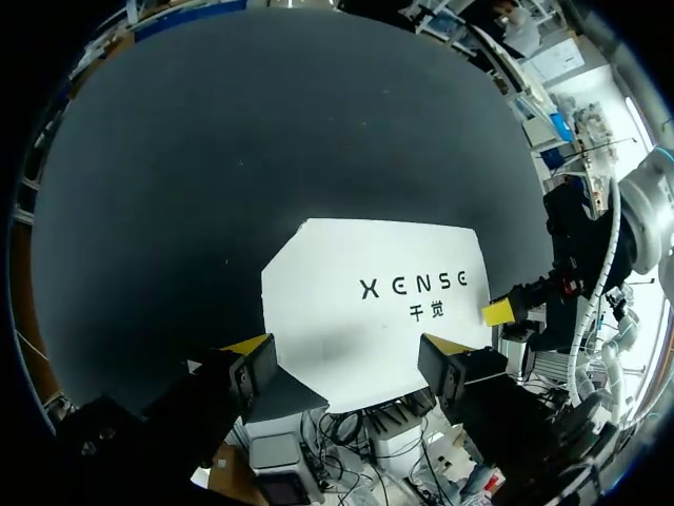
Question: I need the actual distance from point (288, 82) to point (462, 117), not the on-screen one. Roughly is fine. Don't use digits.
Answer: Thirty-two centimetres.

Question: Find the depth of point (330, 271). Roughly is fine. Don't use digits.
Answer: Seventeen centimetres.

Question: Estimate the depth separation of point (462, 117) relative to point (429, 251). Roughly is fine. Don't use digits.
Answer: Eleven centimetres.

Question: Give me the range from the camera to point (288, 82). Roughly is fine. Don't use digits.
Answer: Twenty-one centimetres.

